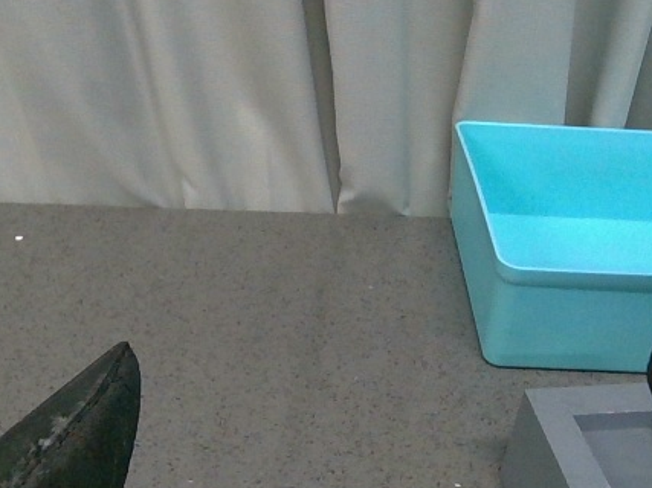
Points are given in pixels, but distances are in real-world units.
Q1. Let me check the distance from the point at (129, 334) to the point at (127, 336).
A1. 0.2 centimeters

Q2. What is the depth value of the point at (292, 359)?
A: 47.0 centimeters
B: 26.1 centimeters
A2. A

Q3. Estimate the distance from the camera to the point at (387, 311).
A: 52.0 centimeters
B: 105.5 centimeters
A3. A

Q4. Range to the point at (477, 389)?
A: 97.8 centimeters
B: 44.9 centimeters
A4. B

Q5. Which one is deeper in the image, the point at (127, 336) or the point at (620, 145)?
A: the point at (620, 145)
B: the point at (127, 336)
A5. A

